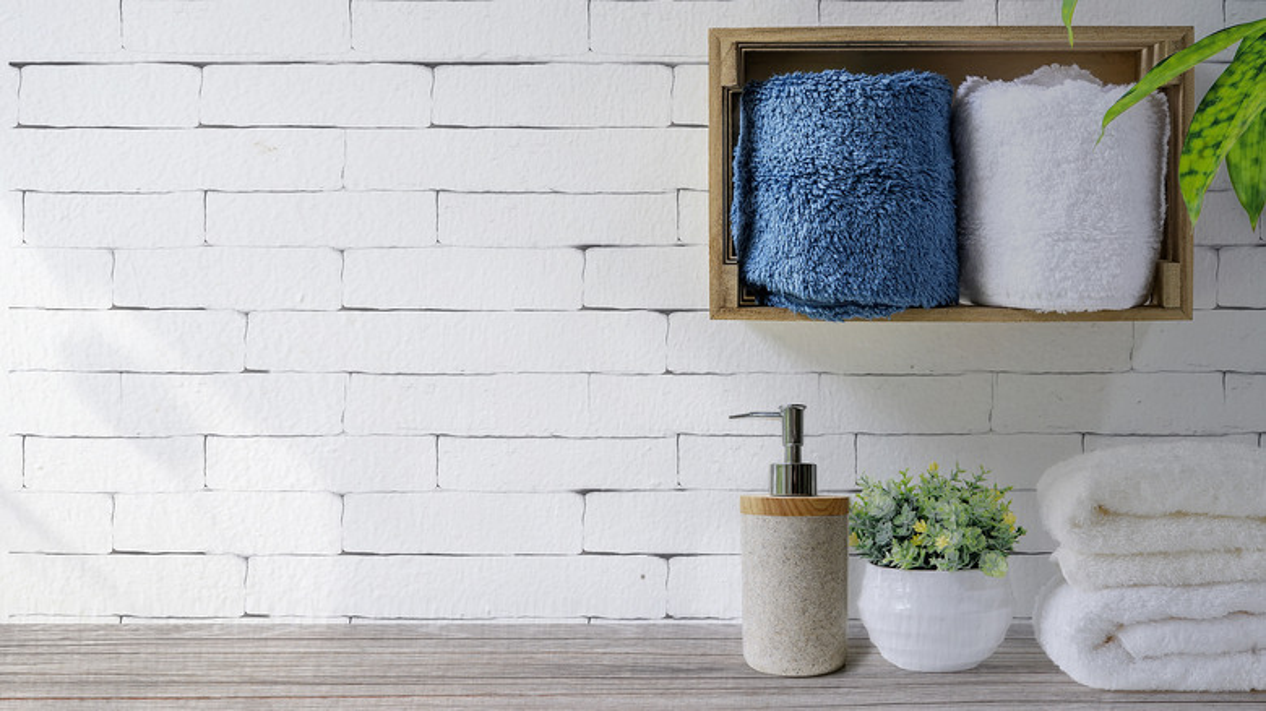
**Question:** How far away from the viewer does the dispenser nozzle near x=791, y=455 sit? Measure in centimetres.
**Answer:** 90.7 centimetres.

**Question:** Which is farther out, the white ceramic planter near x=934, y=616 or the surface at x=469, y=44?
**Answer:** The surface at x=469, y=44 is deeper.

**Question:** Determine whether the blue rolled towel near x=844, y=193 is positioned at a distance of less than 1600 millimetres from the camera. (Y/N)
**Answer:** Y

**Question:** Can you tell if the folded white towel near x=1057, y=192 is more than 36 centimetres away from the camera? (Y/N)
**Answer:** Y

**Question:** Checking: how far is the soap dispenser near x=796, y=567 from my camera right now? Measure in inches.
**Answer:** Roughly 33.9 inches from the viewpoint.

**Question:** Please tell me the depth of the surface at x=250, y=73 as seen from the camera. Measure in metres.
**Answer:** Around 1.012 metres.

